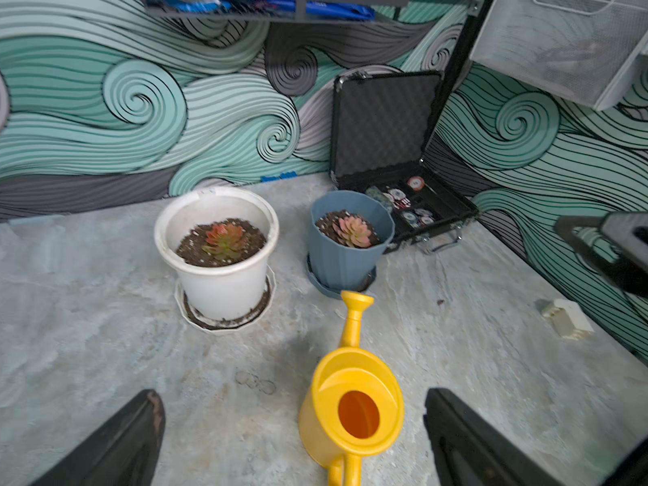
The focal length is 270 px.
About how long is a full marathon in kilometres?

About 42 kilometres

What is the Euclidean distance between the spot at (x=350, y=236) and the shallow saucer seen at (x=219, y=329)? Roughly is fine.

25 centimetres

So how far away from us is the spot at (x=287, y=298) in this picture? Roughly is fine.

48 centimetres

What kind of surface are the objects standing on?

They are standing on a flat, mottled grey surface.

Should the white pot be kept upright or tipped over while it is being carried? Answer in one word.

Upright

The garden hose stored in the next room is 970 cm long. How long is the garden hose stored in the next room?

The garden hose is 970 cm long.

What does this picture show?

Two potted succulents, a yellow watering can and an open black case sit in front of a wall with a swirling wave pattern.

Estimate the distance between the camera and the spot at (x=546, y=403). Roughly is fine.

45 centimetres

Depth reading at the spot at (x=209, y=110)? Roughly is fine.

56 centimetres

